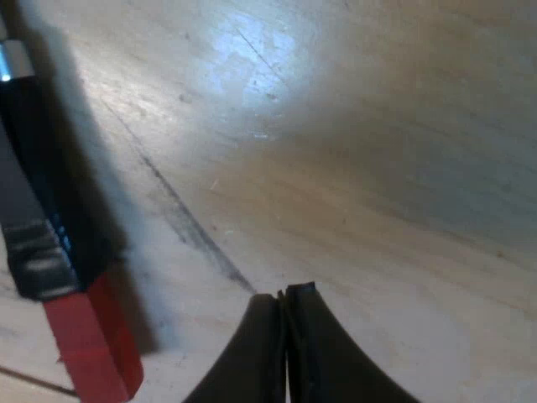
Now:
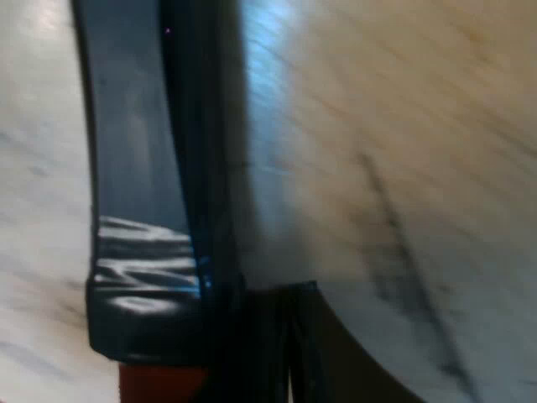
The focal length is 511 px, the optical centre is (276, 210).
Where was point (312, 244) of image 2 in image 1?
[138, 208]
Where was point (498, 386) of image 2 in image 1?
[271, 270]
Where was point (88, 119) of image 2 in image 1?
out of view
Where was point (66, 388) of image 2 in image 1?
[30, 330]
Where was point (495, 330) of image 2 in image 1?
[254, 236]
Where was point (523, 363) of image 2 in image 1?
[278, 253]
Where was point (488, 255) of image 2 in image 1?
[232, 193]
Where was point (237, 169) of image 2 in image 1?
[82, 173]
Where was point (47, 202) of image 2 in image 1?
out of view
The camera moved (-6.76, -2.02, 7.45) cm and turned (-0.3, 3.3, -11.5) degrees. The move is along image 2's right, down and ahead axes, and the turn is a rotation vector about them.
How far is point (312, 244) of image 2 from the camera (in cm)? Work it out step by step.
Match in image 1: (138, 208)
Lens distortion: small
With the camera's turn undone = (138, 208) rotated by (0.3, -3.3, 11.5) degrees = (110, 174)
Disparity in x = 110 − 312 = -202 px
Pixels from centre = 110 − 276 = -166 px
Depth = (focal length × move right − pixels from centre × move ahead) / disparity = (511 × (-6.76) − (-166) × 7.45) / (-202) = (-3454.36 − (-1236.7)) / (-202) = -2217.66 / (-202) = 11.0 cm
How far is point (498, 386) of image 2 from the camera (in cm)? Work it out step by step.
Match in image 1: (271, 270)
Lens distortion: small
With the camera's turn undone = (271, 270) rotated by (0.3, -3.3, 11.5) degrees = (230, 262)
Disparity in x = 230 − 498 = -268 px
Pixels from centre = 230 − 276 = -46 px
Depth = (focal length × move right − pixels from centre × move ahead) / disparity = (511 × (-6.76) − (-46) × 7.45) / (-268) = (-3454.36 − (-342.7)) / (-268) = -3111.66 / (-268) = 11.6 cm
